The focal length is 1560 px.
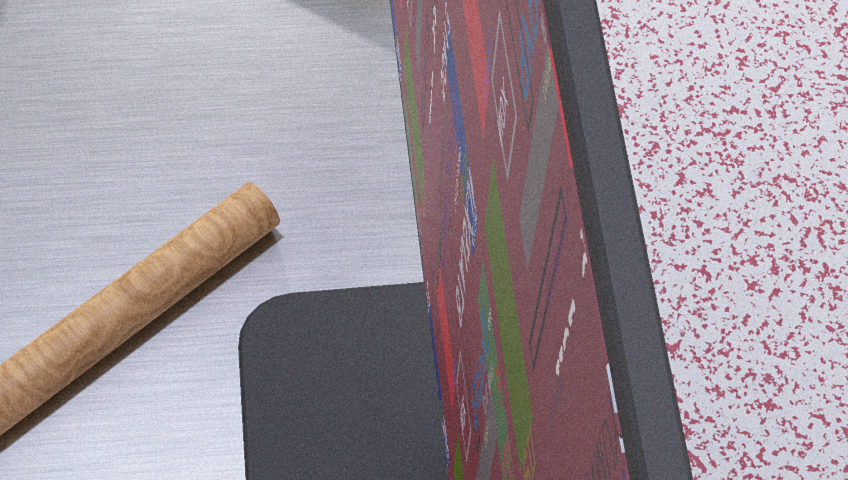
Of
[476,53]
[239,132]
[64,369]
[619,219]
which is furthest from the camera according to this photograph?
[239,132]

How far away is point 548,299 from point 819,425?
43.2cm

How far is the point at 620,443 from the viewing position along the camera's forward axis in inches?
9.79

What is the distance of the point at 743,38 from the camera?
0.813 m

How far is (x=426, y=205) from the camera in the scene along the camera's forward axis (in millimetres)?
590

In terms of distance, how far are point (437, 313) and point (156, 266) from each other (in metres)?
0.181

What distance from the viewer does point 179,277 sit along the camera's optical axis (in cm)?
70.9

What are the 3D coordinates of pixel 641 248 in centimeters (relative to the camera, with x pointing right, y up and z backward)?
(3.6, -0.1, -25.6)

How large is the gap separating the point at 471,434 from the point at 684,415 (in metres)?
0.244

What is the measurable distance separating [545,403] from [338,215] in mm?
435

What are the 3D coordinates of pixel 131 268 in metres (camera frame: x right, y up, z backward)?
(-0.134, -0.013, -0.713)

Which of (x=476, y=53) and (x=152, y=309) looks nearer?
(x=476, y=53)

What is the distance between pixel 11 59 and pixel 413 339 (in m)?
0.259

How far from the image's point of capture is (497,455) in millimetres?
421

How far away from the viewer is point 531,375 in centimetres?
34.3

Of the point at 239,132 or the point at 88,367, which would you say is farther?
the point at 239,132

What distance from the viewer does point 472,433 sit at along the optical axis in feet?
1.589

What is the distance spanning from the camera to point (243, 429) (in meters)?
0.688

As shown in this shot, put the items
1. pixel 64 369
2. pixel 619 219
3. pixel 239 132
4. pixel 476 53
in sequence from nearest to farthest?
pixel 619 219 < pixel 476 53 < pixel 64 369 < pixel 239 132

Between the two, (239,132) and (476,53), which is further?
(239,132)

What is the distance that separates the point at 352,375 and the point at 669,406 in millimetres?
465

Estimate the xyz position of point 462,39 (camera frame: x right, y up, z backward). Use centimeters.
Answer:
(1.0, 5.5, -42.5)

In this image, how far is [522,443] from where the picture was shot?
0.368m
